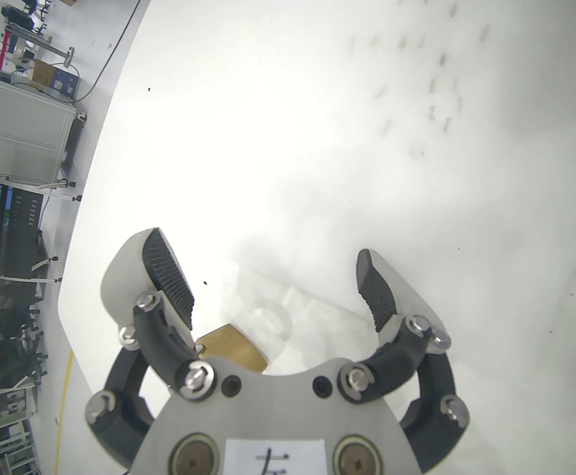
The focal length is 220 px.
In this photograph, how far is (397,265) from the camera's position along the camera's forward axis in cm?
11.9

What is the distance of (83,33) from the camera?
2.67 metres

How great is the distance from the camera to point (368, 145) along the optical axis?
0.13 metres

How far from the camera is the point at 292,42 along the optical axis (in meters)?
0.15

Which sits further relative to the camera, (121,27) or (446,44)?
(121,27)

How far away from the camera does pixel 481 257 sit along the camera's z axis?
101 millimetres

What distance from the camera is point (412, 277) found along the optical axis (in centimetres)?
11.5

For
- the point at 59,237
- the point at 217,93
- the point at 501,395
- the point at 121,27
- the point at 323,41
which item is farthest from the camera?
the point at 59,237

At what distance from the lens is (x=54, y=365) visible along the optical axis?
272.0 cm

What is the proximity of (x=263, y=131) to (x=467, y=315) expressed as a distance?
6.75 inches

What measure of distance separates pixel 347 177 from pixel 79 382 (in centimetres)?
356.8

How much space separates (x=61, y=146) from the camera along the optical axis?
227.8 cm

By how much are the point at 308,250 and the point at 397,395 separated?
9.8cm

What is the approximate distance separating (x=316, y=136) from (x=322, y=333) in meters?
0.13

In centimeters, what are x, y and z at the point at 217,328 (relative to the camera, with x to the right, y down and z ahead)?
(-5.3, 7.8, 18.1)

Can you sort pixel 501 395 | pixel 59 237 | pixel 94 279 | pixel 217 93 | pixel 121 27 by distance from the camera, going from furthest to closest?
pixel 59 237 > pixel 121 27 > pixel 94 279 > pixel 217 93 > pixel 501 395

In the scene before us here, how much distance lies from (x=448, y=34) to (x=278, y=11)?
4.92 inches

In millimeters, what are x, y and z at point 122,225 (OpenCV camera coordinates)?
(-192, -15, 255)

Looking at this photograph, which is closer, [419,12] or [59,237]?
[419,12]

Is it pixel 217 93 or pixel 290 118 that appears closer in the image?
pixel 290 118

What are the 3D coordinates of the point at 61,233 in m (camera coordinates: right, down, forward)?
(-2.708, -0.054, 2.508)

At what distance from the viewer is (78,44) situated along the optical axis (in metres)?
2.75

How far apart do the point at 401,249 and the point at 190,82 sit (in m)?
0.24
